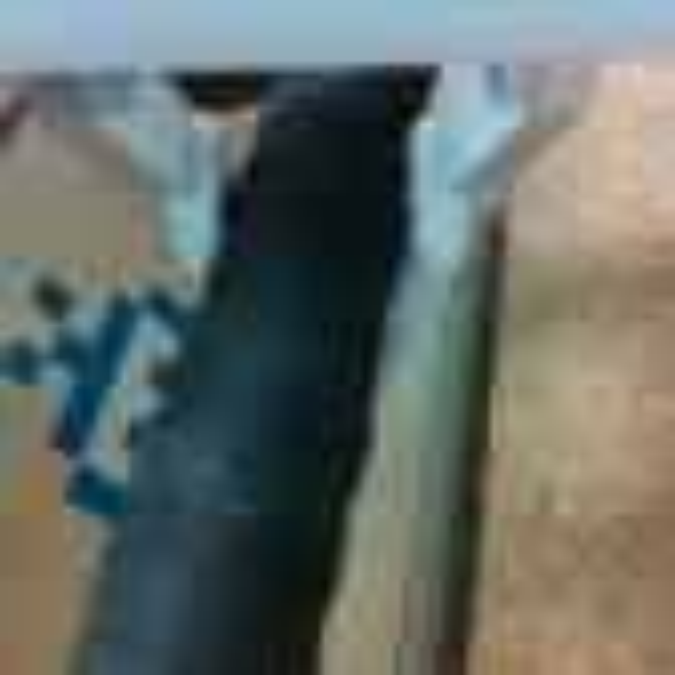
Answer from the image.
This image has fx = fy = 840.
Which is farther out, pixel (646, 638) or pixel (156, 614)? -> pixel (646, 638)
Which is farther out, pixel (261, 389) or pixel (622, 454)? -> pixel (622, 454)
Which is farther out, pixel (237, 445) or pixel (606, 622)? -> pixel (606, 622)
